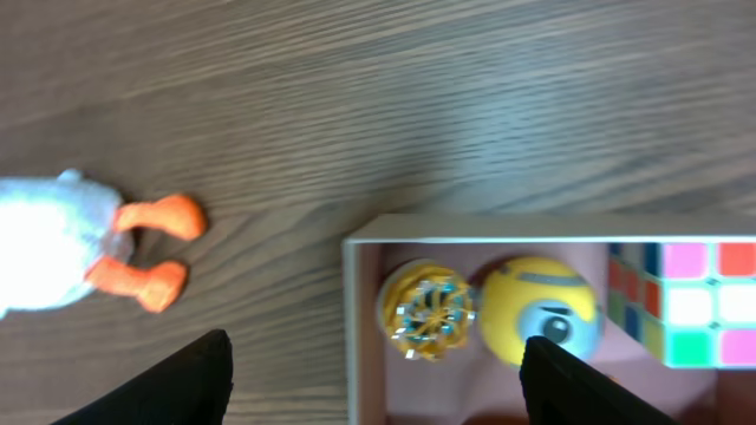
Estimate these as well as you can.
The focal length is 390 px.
Q1. teleop check: sideways distance from claw to the plush duck (cm)?
A1. left 16.8

Q2. Are the gripper fingertips closer than 30 cm to the rounded yellow toy at pixel (539, 296)? (Y/N)
A2. Y

Q3. Along the approach axis, how far is the plush duck ahead of the jaws (cm)?
A3. 11.3

Q4. In which lateral direction, left or right, does the colour cube sit relative to the gripper?
A4. right

Q5. how far ahead of the gripper tips is the colour cube along its axis
(Unit: cm)
A5. 5.7

